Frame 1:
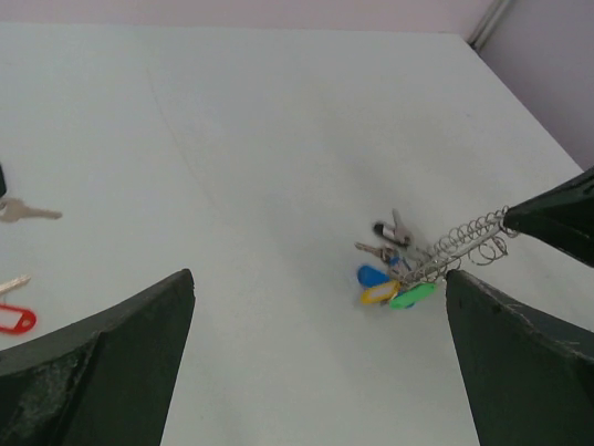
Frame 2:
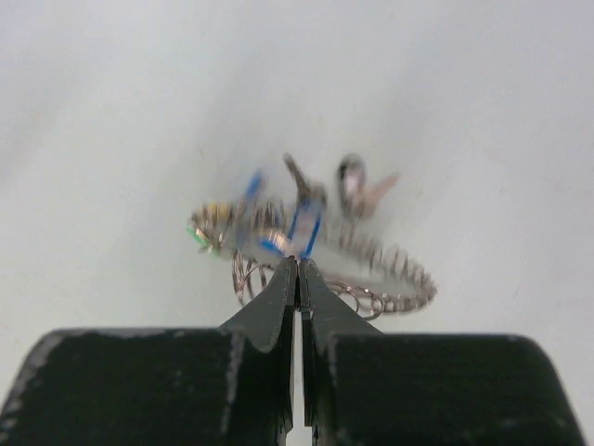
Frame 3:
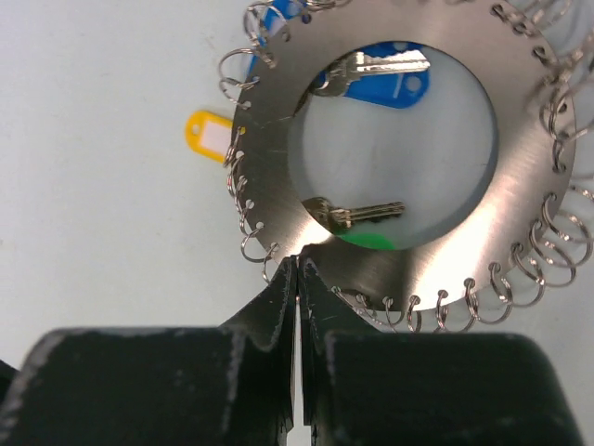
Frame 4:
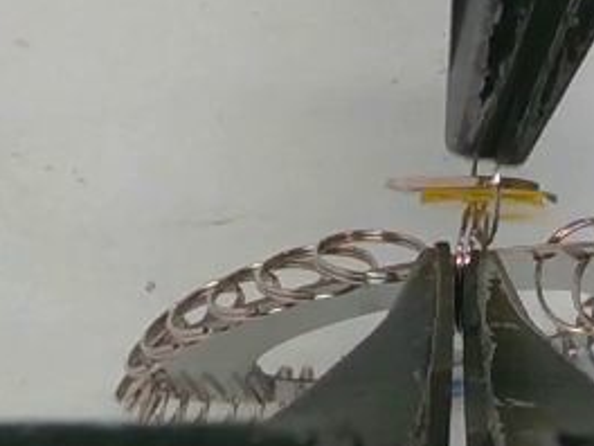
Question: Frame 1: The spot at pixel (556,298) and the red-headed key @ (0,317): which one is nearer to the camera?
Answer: the red-headed key @ (0,317)

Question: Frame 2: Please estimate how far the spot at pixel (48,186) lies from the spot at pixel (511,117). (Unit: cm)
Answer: 42.4 centimeters

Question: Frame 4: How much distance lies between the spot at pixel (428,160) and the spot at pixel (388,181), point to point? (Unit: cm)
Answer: 2.1 centimeters

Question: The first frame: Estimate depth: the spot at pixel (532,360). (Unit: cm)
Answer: 8.6 centimeters

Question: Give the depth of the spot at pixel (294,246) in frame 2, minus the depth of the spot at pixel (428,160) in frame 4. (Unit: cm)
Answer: -4.7 centimeters

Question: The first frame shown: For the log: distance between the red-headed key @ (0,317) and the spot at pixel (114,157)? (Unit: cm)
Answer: 19.5 centimeters

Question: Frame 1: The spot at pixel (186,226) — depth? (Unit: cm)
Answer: 45.5 centimeters

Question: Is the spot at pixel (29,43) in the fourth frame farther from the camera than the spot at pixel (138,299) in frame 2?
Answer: yes

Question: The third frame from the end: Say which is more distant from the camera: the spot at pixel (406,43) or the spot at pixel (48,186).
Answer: the spot at pixel (406,43)

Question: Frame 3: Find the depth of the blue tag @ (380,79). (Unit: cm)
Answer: 16.2 centimeters

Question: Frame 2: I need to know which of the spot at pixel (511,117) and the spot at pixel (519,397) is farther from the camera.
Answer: the spot at pixel (511,117)

